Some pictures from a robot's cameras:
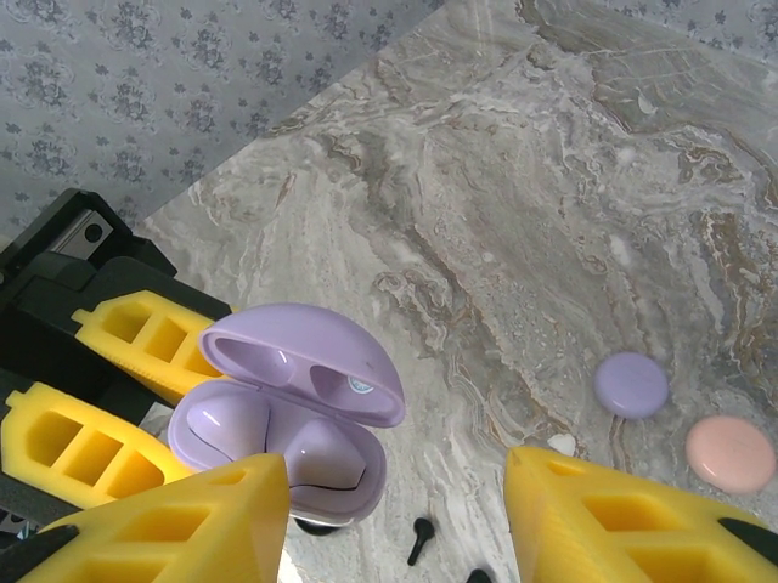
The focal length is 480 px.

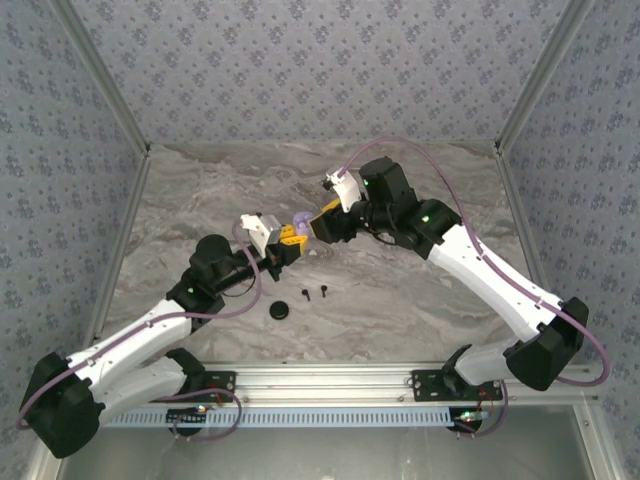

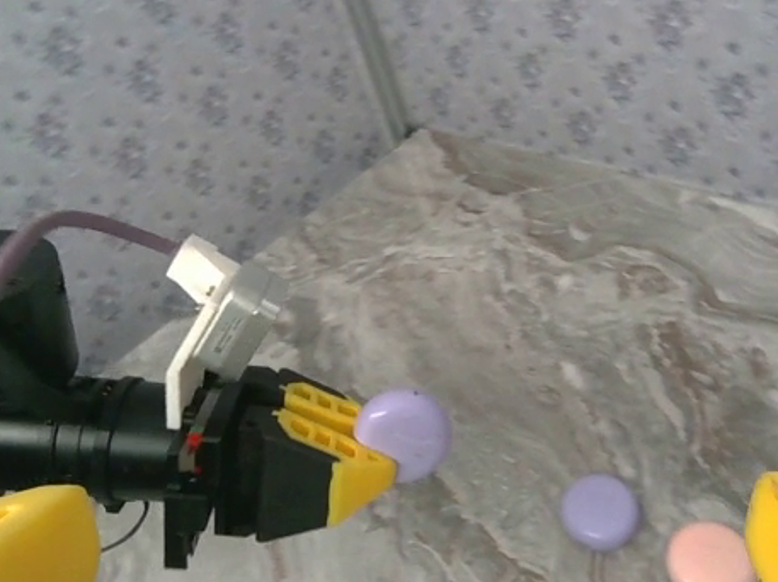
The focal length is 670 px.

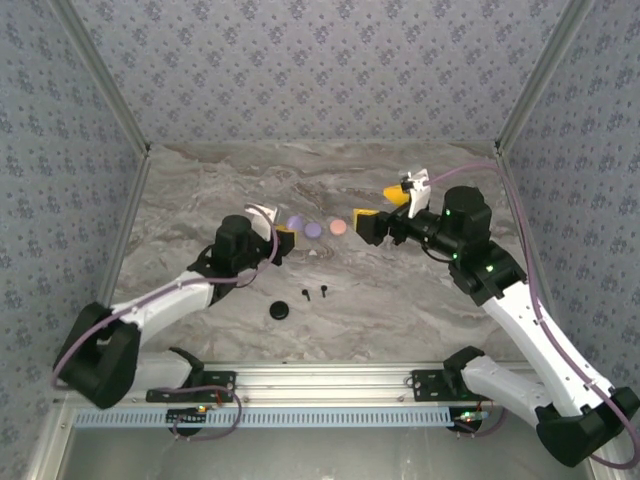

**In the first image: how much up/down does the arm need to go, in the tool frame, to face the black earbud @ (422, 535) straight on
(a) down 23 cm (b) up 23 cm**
a

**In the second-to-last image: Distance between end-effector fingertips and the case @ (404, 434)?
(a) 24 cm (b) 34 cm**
a

